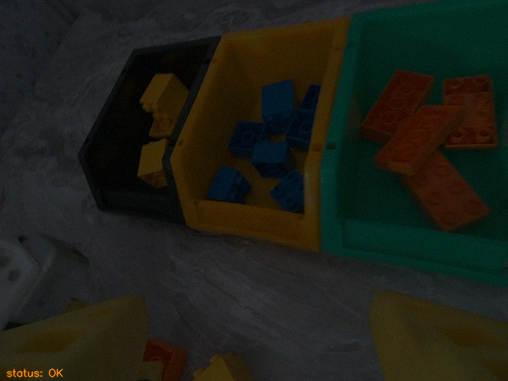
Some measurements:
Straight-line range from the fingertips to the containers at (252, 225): 150 mm.
